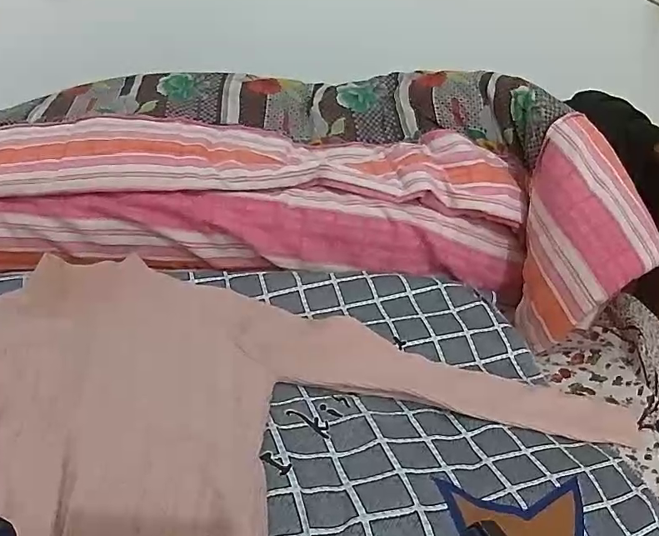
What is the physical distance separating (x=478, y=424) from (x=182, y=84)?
0.640 m

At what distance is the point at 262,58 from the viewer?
82.1 cm

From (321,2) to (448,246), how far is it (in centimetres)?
48.4

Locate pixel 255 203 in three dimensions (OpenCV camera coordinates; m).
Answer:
(-0.091, -0.082, 0.644)

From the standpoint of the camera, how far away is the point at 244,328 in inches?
21.50

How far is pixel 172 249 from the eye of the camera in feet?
2.087

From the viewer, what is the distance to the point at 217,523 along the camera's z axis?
28.4 centimetres

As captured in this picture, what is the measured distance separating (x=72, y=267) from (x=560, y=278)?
58.6 centimetres

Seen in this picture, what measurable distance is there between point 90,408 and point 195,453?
119 mm

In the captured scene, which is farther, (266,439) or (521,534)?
(266,439)

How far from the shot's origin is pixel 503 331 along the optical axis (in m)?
0.582

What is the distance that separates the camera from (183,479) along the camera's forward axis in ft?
1.028

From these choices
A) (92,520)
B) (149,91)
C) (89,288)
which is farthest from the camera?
(149,91)

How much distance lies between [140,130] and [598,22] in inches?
39.77

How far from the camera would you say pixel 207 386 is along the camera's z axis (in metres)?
0.444

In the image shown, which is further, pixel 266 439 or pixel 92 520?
pixel 266 439

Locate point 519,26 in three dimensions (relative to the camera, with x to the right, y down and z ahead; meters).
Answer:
(0.400, -0.506, 0.924)

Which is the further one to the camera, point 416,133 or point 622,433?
point 416,133

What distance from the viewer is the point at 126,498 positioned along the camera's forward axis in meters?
0.291

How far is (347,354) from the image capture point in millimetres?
511

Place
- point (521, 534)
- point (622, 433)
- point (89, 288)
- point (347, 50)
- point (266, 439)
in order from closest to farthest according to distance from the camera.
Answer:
1. point (521, 534)
2. point (266, 439)
3. point (622, 433)
4. point (89, 288)
5. point (347, 50)

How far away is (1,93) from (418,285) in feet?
2.661

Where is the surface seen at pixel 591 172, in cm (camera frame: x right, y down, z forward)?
(33.3, -13.3, 58.6)
